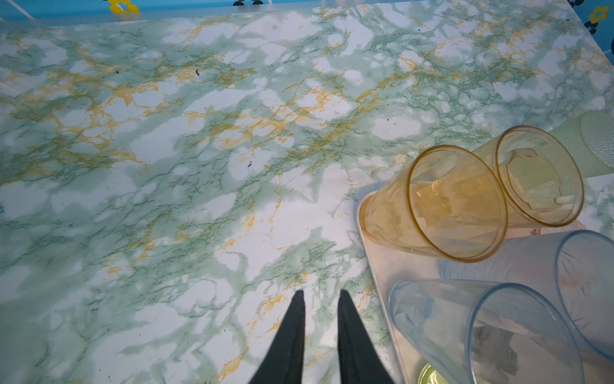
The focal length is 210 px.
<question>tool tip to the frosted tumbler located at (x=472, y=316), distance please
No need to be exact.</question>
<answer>4 inches.</answer>
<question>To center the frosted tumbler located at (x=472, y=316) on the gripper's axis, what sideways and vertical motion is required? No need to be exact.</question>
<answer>4 inches to the right, 2 inches down.</answer>
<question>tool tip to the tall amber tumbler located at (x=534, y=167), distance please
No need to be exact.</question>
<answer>10 inches.</answer>
